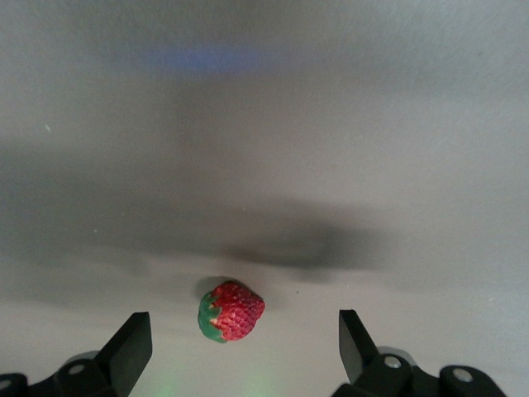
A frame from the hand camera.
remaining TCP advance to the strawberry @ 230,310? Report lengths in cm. ~1.3 cm.
